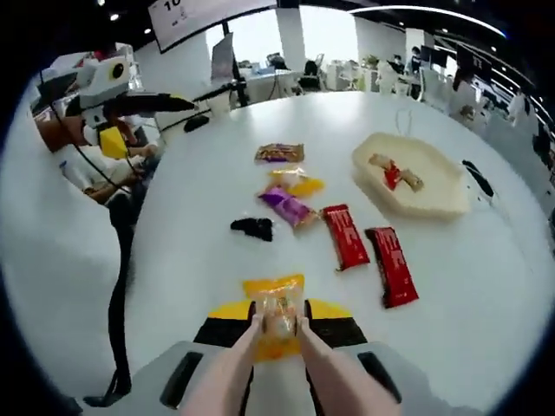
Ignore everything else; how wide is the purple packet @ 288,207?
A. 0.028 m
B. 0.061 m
A
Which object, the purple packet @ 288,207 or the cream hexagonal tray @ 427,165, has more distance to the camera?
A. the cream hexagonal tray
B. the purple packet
A
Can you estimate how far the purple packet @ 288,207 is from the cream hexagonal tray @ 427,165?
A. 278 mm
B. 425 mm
A
